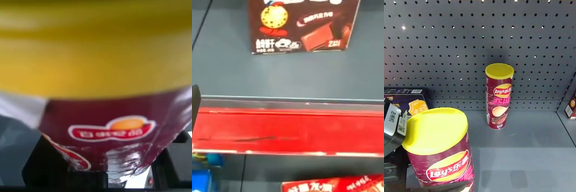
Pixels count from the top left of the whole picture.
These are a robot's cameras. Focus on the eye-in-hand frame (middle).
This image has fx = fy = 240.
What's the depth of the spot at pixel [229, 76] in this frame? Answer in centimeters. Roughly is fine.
Estimated at 22 centimeters.
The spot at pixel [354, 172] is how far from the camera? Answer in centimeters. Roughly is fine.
I'd say 56 centimeters.
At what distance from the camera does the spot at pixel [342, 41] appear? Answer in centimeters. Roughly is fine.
It's about 24 centimeters away.
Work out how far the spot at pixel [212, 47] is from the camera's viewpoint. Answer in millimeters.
Approximately 243 millimeters.
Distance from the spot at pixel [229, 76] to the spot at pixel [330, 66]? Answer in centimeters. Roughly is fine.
My estimate is 10 centimeters.
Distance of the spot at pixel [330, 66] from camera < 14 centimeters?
No.
